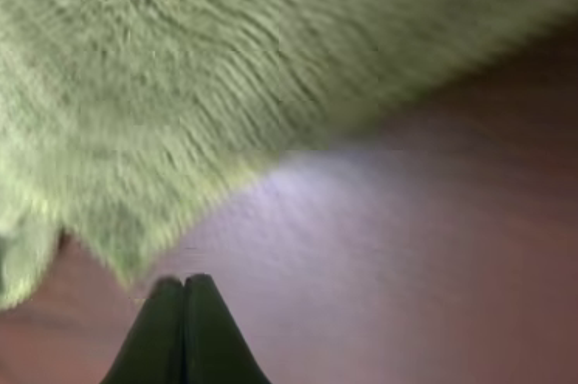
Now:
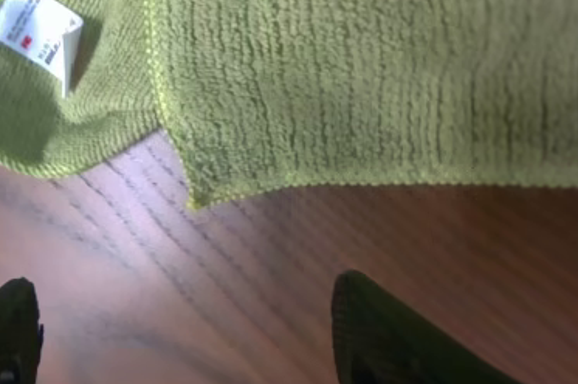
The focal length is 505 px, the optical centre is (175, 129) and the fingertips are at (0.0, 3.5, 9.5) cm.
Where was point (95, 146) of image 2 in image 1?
[31, 249]
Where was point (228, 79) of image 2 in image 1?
[52, 152]
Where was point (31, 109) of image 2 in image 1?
out of view
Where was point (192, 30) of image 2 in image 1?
out of view
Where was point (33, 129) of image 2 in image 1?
out of view
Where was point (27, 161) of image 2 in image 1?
out of view
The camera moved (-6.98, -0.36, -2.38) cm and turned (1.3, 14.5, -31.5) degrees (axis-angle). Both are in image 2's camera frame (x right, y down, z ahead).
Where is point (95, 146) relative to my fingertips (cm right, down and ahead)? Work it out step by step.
Match in image 1: (31, 249)
Lens distortion: small
Corrected for the turn = (31, 249) rotated by (-1.3, -14.5, 31.5) degrees = (-169, 134)
Disparity in x = -169 - 95 = -264 px
Pixels from centre = -169 - 175 = -344 px
Depth = (focal length × move right - pixels from centre × move ahead) / disparity = (505 × (-6.98) - (-344) × (-2.38)) / (-264) = (-3524.9 - 818.72) / (-264) = -4343.62 / (-264) = 16.5 cm
Right of the camera = (x - centre x) × depth / focal length = (95 - 175) × 16.5 / 505 = -2.6 cm
Down from the camera = (y - centre y) × depth / focal length = (146 - 129) × 16.5 / 505 = 0.6 cm
From the fingertips = (right, down, depth) - fingertips = (-2.6, 0.6, 16.5) - (0.0, 3.5, 9.5) = (-2.6, -2.9, 7.0) cm
Would the fingertips close on that exact spot? no
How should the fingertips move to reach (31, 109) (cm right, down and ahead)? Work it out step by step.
Match in image 1: out of view, so can't triangulate
Estimated depth ≈ 16.9 cm
Right of the camera = (x - centre x) × depth / focal length = (31 - 175) × 16.9 / 505 = -4.8 cm
Down from the camera = (y - centre y) × depth / focal length = (109 - 129) × 16.9 / 505 = -0.7 cm
From the fingertips = (right, down, depth) - fingertips = (-4.8, -0.7, 16.9) - (0.0, 3.5, 9.5) = (-4.8, -4.2, 7.4) cm
Would the fingertips close on that exact spot? no
